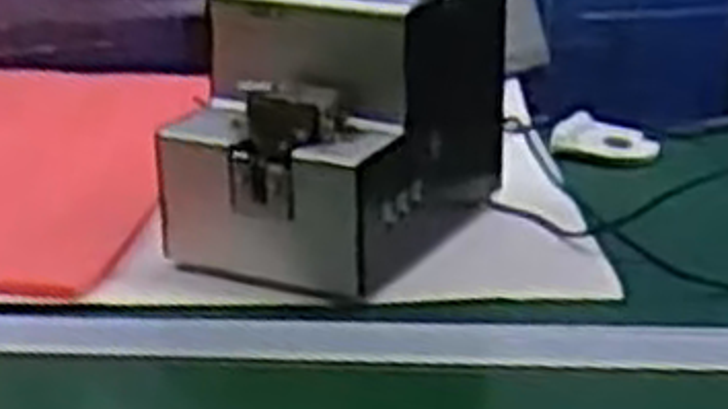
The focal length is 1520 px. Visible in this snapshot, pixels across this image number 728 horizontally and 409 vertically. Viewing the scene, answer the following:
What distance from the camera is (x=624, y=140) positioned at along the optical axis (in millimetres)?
1033

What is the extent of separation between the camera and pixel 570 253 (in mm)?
860

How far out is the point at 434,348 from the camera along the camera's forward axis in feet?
2.656

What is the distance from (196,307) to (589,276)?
8.48 inches

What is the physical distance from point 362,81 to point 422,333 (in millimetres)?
139

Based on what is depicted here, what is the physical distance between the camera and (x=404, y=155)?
79.8 cm

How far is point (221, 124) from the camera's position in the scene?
0.816 meters

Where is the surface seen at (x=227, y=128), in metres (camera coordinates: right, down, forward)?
(-0.073, -0.040, 0.812)

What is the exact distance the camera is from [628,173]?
101.1 cm

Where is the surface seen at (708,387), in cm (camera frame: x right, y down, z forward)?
(28.4, 15.1, 125.3)

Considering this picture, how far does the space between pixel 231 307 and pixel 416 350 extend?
10.2cm

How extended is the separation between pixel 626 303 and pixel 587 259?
2.34 inches

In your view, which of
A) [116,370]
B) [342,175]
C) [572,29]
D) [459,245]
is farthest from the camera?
[116,370]

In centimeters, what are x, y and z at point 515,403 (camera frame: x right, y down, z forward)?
(12.7, 16.7, 127.1)

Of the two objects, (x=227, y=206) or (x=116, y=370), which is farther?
(x=116, y=370)

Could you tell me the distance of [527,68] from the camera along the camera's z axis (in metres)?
1.169

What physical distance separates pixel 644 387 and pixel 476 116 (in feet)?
1.376

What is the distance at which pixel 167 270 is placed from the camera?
32.51 inches

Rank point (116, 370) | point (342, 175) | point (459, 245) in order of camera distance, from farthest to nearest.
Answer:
point (116, 370)
point (459, 245)
point (342, 175)

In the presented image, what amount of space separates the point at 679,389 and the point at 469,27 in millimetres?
509

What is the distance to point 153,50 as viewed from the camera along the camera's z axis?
1208 mm

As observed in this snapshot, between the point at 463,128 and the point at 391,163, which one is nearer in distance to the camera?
the point at 391,163

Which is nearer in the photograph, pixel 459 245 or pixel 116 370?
pixel 459 245
